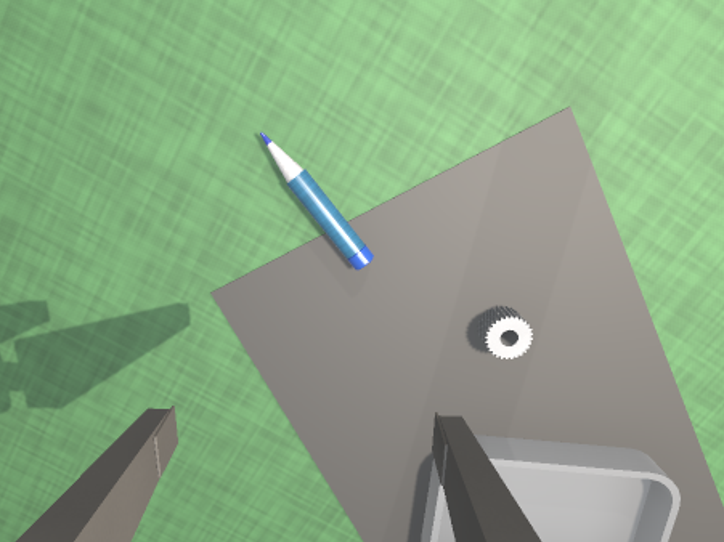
Operator: What side-to-side motion aligns the claw with the spot at pixel (337,167)? In cm, please.
Robot: Right by 0.5 cm.
Operator: how far r the fingers from the marker
(1) 22.0 cm (2) 12.2 cm
Robot: 1
Operator: Horizontal and vertical move so the jaws point at the tray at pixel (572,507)?
(1) right by 19.6 cm, up by 21.9 cm (2) left by 19.6 cm, down by 21.9 cm (3) right by 19.6 cm, down by 21.9 cm (4) left by 19.6 cm, up by 21.9 cm
Robot: 3
Operator: Operator question: is the gear on the right of the gripper?
(1) Yes (2) No
Robot: 1
Operator: if the hand moves 30 cm straight ahead, does it still fall short of the tray
(1) Yes (2) No
Robot: 2
Operator: TCP to the spot at pixel (68,151), side/vertical/depth components?
(1) right by 18.1 cm, down by 5.7 cm, forward by 23.9 cm (2) left by 18.1 cm, down by 5.7 cm, forward by 23.9 cm (3) left by 18.1 cm, up by 5.7 cm, forward by 23.9 cm (4) right by 18.1 cm, up by 5.7 cm, forward by 23.9 cm
Robot: 3
